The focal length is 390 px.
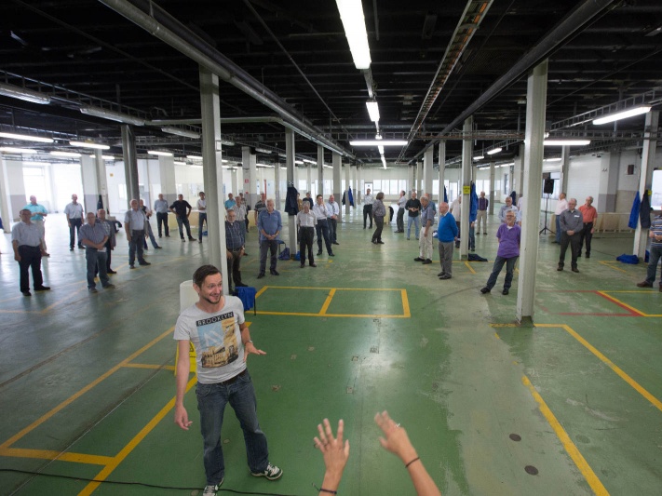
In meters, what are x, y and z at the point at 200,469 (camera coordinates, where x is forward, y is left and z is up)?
(3.30, 1.09, -1.85)

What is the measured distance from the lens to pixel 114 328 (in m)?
6.66

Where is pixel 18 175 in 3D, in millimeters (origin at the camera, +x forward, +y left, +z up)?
(28715, 22441, 5221)

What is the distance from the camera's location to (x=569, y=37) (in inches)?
183

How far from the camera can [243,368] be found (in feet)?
9.82

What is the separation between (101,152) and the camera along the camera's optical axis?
19733mm

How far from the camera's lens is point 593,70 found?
8.24 metres

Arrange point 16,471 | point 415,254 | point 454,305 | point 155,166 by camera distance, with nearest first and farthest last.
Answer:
point 16,471, point 454,305, point 415,254, point 155,166

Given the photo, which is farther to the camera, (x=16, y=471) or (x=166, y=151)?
(x=166, y=151)

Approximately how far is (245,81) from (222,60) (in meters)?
0.86

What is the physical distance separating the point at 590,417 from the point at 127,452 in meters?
4.47

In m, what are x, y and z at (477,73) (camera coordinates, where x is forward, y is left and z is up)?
(8.21, -3.12, 3.71)

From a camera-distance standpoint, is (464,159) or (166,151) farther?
(166,151)

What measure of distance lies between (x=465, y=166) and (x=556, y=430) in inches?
365

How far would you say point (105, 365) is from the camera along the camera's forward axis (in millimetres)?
5318

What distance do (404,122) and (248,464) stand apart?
1471 cm

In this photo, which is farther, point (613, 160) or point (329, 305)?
point (613, 160)

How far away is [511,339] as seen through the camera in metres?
5.86

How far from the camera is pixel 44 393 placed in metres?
4.63

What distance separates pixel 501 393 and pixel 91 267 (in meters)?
8.51

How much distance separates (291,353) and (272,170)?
1713 inches

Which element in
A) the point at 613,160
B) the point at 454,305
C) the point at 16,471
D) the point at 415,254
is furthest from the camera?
the point at 613,160

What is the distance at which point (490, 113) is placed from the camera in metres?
13.4
